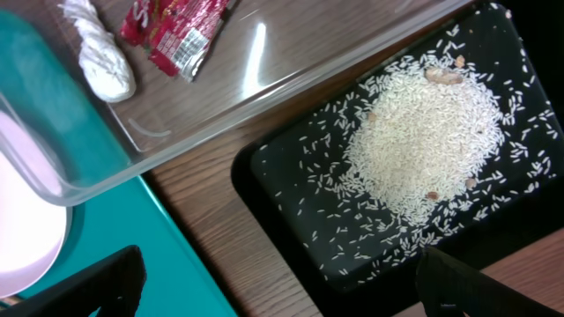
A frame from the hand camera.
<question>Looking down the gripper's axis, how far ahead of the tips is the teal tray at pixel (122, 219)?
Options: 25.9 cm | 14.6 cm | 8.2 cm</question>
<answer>14.6 cm</answer>
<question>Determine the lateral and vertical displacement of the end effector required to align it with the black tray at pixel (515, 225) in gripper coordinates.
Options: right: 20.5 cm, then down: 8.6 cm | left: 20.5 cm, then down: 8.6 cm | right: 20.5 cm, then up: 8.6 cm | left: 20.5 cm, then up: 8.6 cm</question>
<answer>right: 20.5 cm, then down: 8.6 cm</answer>
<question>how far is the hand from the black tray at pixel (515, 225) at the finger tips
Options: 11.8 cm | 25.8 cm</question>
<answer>25.8 cm</answer>
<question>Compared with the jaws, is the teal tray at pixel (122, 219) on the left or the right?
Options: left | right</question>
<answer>left</answer>
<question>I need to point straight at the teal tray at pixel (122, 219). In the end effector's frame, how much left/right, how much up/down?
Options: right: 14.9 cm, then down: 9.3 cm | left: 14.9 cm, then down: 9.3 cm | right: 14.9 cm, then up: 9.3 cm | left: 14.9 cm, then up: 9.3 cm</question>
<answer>left: 14.9 cm, then down: 9.3 cm</answer>
